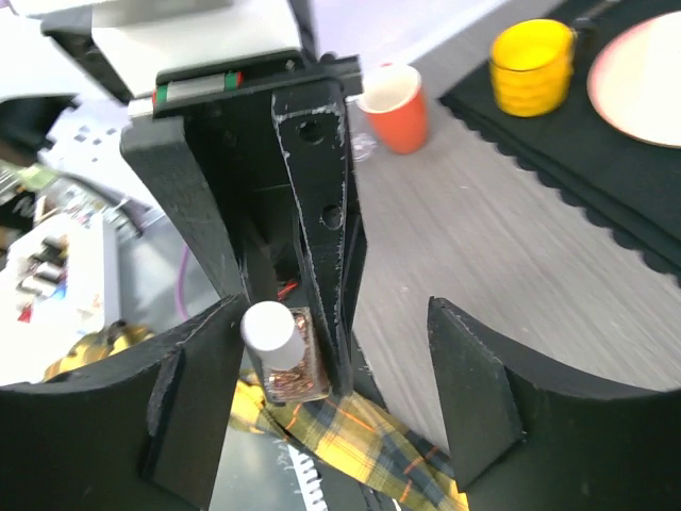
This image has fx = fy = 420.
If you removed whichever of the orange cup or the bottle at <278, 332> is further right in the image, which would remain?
the bottle
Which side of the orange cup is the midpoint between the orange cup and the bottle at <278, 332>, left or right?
left
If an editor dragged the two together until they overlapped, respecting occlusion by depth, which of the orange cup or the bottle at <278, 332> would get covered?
the orange cup
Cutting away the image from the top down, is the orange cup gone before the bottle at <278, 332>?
yes
